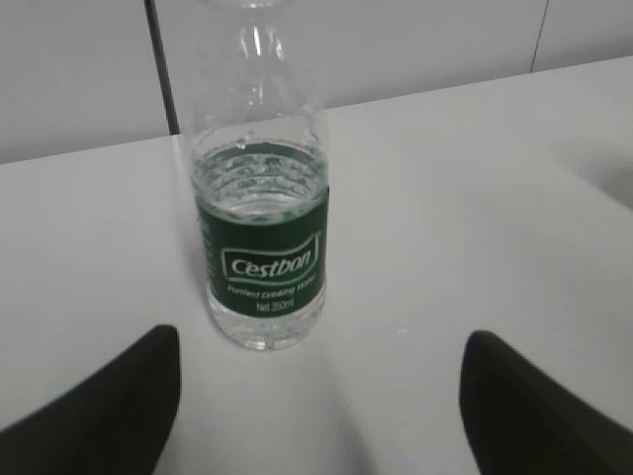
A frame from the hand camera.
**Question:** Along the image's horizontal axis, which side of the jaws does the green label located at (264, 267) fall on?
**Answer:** left

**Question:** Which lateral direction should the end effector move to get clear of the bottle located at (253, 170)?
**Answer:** right

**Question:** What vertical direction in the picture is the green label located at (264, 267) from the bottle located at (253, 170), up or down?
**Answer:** down

